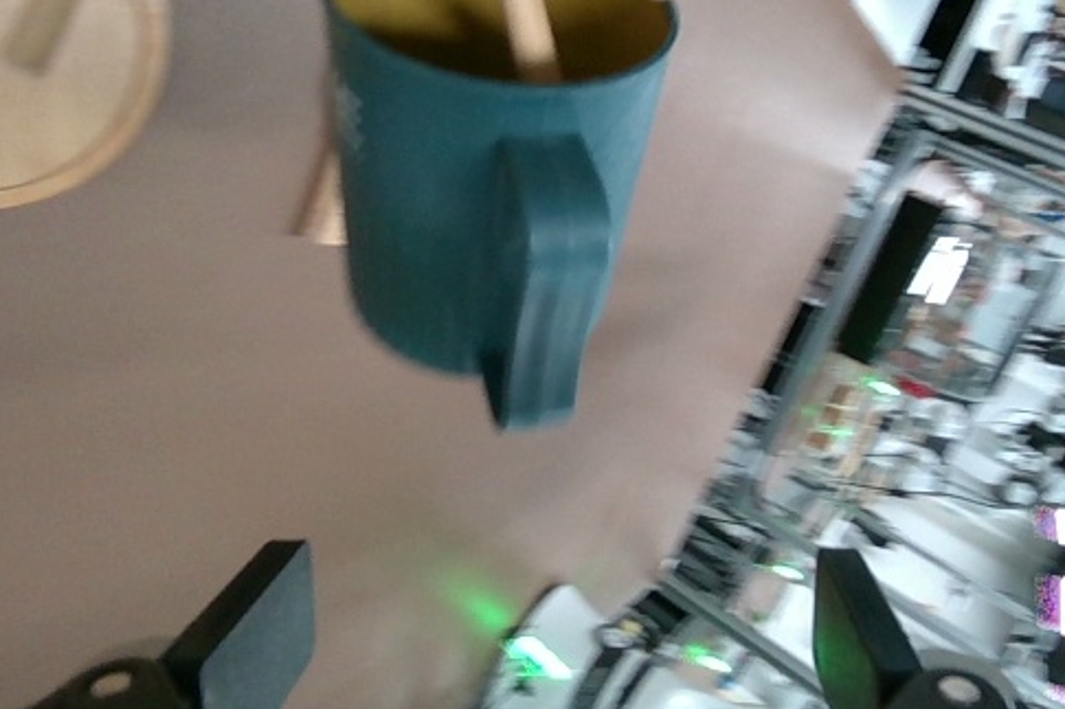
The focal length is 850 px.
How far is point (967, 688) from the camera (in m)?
0.104
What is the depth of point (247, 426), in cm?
55.7
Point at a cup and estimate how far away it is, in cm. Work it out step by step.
Position in the image: (488, 185)
Opposite edges: (337, 139), (626, 215)
Size in the image = √((626 − 337)² + (215 − 139)²) = 299 px
Actual size ≈ 7.2 cm
Distance = focal length × actual size ÷ size in the image = 850 × 7.2 ÷ 299 = 20.5 cm
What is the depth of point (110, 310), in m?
0.434
